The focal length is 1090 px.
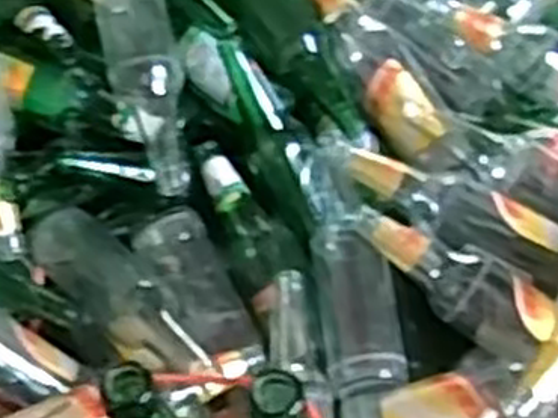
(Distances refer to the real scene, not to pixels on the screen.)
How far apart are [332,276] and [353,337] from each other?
0.207 ft

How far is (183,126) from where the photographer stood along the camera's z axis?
43.53 inches

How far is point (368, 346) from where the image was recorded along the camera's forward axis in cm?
95.1

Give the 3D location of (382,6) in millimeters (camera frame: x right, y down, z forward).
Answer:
(107, -209, 1127)

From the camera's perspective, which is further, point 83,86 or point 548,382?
point 83,86

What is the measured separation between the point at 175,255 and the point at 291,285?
0.406 feet

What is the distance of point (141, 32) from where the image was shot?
1035mm

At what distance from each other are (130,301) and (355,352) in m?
0.20

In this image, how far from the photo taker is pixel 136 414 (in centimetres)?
50.6

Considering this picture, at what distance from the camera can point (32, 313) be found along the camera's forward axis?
3.381 ft

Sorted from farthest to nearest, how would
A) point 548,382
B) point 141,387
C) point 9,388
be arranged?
point 9,388 > point 548,382 > point 141,387

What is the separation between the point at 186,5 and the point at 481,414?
0.51 meters

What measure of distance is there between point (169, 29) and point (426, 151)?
27.8cm

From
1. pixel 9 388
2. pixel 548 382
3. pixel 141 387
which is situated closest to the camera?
pixel 141 387

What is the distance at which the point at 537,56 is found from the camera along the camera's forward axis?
1048mm

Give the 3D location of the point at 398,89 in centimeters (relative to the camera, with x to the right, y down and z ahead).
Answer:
(11.5, -11.5, 104.6)

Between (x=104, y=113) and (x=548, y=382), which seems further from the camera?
(x=104, y=113)

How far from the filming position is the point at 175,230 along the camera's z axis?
1.03 m

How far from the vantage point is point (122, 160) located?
1.07 meters

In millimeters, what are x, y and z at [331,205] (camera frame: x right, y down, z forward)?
(50, -3, 1049)

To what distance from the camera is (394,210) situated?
1.02m

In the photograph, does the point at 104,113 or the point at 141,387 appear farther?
the point at 104,113

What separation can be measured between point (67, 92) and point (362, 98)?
11.27 inches
